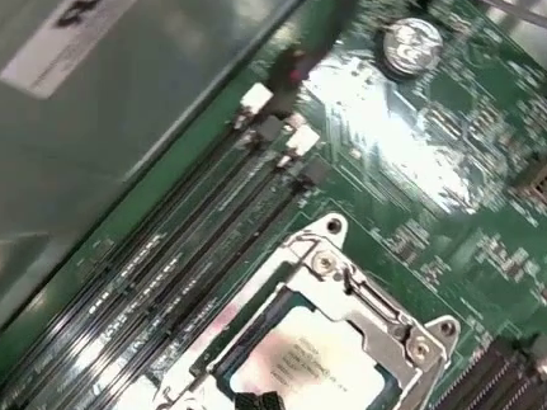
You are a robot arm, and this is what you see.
From the surface at column 34, row 184 to the surface at column 355, row 185 it is 112 mm.
The Euclidean distance from the surface at column 395, row 142 to the cpu cover located at column 392, row 323 measures 65 mm.
Straight-line distance, the surface at column 268, row 41 to the surface at column 300, row 232: 70 mm.
The camera depth at the cpu cover located at column 392, row 323 is 179 mm.
Measured from the camera, the farther of the surface at column 300, row 232 and the surface at column 34, row 184 is the surface at column 300, row 232.
